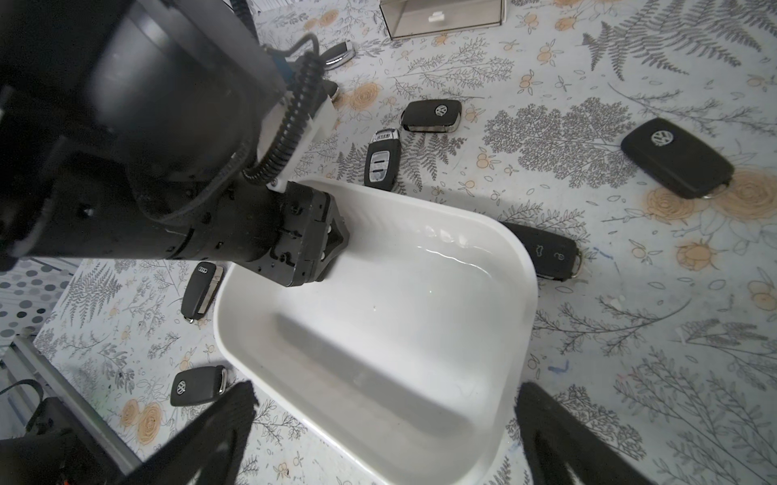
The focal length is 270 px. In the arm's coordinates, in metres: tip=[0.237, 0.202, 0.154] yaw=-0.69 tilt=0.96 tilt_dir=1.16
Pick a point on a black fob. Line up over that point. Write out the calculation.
Black fob: at (544, 252)
Spot straight below the gripper: (450, 389)
Error right in the picture ≈ 0.082 m
Error up in the picture ≈ 0.089 m
Picture right, in the arm's axes = (cos(yaw), sin(yaw)) = (cos(-0.69), sin(-0.69)) = (0.771, -0.637)
Picture up, in the arm's axes = (-sin(yaw), cos(yaw)) = (0.637, 0.771)
Move = error right × picture right + error up × picture up = 0.082 × (0.771, -0.637) + 0.089 × (0.637, 0.771) = (0.120, 0.016) m
Target = tip + move = (0.237, 0.202) + (0.120, 0.016) = (0.357, 0.218) m
Length of the move = √(0.120² + 0.016²) = 0.121 m
Lined up to begin with (within 0.02 m)? 0.121 ≥ 0.02, so no
